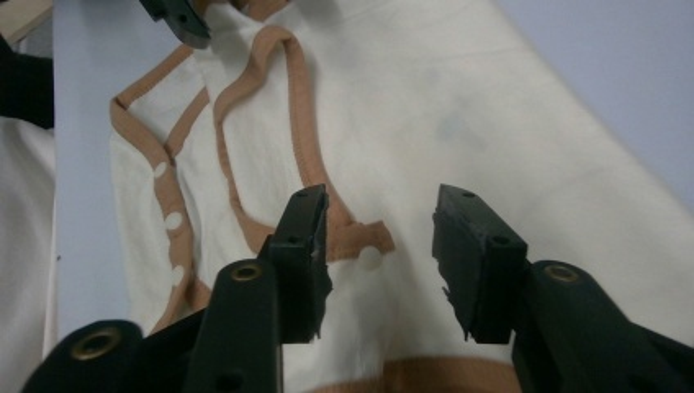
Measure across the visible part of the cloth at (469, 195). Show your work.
True size ≈ 25.0 cm
Edge pixels: (117, 195), (670, 195)
Size in the image = 670 − 117 = 553 px
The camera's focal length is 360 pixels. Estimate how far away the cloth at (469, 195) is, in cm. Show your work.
Distance = focal length × true size / size in the image = 360 × 25.0 / 553 = 16.3 cm
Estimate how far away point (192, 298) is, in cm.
15.1
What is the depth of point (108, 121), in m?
0.201
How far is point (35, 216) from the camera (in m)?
0.214
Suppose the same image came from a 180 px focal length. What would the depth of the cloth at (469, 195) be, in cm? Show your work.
Distance = focal length × true size / size in the image = 180 × 25.0 / 553 = 8.1 cm
